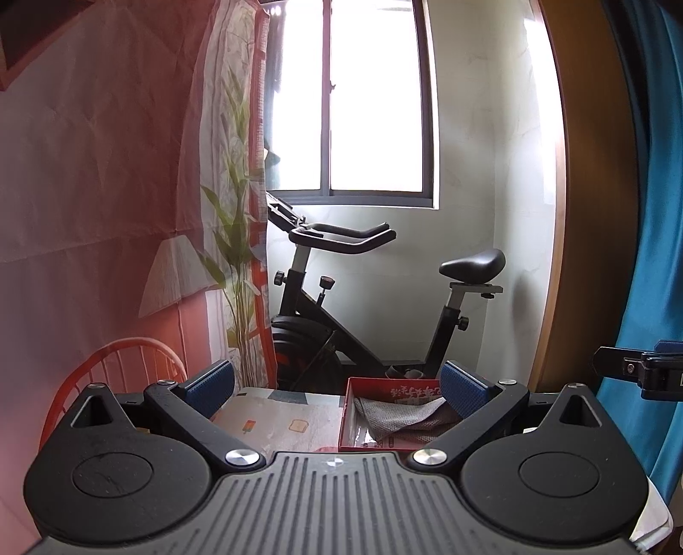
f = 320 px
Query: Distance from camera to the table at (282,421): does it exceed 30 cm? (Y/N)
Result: Y
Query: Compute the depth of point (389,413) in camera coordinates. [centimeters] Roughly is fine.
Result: around 58 cm
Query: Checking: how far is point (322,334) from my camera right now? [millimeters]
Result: around 1144 mm
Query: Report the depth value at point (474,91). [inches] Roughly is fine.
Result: around 44 in
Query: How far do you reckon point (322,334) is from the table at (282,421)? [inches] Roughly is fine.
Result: around 19 in
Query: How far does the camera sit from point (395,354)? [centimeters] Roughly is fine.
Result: around 143 cm
